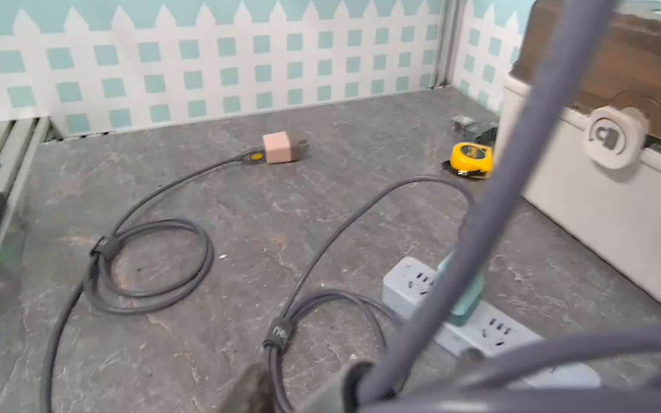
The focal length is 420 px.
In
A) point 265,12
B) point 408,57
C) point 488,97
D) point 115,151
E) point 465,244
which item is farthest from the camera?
point 408,57

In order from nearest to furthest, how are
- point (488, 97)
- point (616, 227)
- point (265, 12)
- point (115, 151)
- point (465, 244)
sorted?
point (465, 244)
point (616, 227)
point (115, 151)
point (265, 12)
point (488, 97)

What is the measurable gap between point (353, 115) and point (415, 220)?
0.914 ft

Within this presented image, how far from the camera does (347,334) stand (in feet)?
1.229

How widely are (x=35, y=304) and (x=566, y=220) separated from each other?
20.96 inches

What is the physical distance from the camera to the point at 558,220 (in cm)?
47.0

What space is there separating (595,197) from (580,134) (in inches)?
2.46

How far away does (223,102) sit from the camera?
757mm

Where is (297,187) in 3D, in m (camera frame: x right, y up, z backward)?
(-0.040, 0.026, -0.546)

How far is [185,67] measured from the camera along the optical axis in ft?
2.296

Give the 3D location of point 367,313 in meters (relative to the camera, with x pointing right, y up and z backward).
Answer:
(0.035, -0.087, -0.389)

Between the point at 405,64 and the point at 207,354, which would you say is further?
the point at 405,64

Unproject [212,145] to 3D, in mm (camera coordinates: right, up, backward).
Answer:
(-172, 88, -629)

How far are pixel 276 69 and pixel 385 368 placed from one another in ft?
2.405

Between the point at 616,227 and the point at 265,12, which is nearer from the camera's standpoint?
the point at 616,227

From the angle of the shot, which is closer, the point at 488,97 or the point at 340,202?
the point at 340,202

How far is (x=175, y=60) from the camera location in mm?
688

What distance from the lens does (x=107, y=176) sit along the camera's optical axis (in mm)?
558

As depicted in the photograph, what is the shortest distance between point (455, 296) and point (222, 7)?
2.291ft

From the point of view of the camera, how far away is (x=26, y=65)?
0.622 meters

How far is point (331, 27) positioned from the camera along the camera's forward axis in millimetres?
750

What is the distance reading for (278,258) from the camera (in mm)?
447

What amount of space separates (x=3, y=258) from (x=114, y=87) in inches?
12.79
